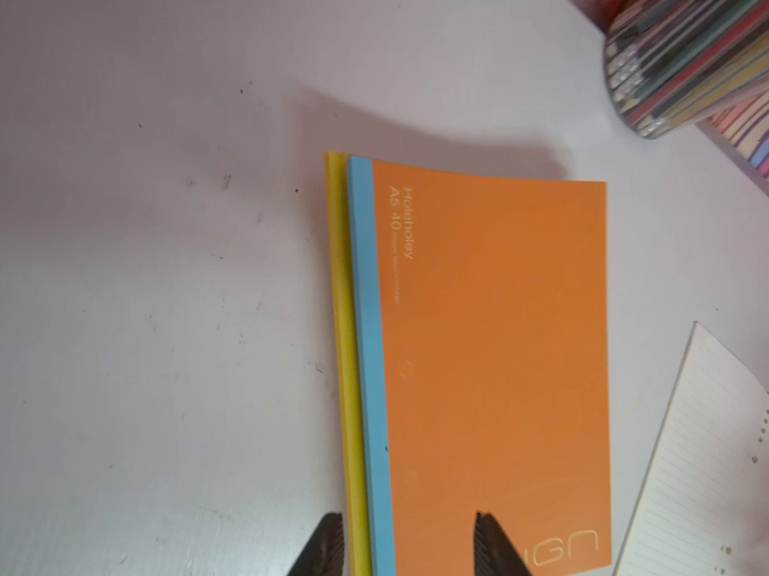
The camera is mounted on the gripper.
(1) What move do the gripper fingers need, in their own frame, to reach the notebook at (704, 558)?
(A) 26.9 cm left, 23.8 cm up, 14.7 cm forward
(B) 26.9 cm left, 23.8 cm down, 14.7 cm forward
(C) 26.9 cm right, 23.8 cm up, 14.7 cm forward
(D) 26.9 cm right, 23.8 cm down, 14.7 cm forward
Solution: D
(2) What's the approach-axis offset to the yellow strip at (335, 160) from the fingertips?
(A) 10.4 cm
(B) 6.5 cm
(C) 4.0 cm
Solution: A
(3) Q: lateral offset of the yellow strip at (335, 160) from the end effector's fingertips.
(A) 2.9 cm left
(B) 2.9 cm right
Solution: A
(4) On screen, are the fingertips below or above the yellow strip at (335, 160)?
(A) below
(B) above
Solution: A
